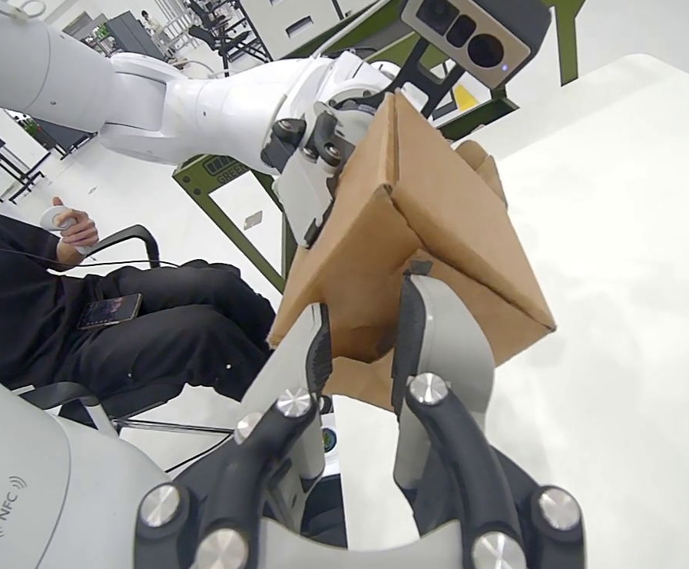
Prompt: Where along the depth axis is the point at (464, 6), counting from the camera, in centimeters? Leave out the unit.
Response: 16.5

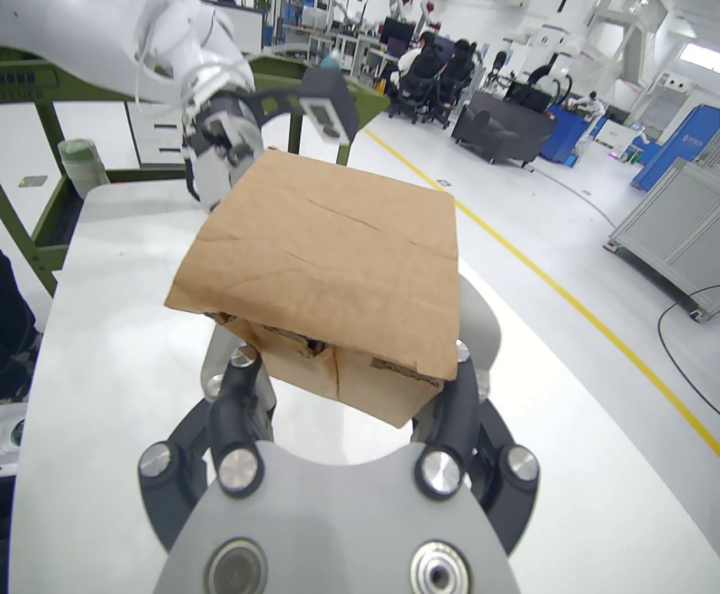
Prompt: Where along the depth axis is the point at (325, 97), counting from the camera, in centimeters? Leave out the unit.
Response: 21.3

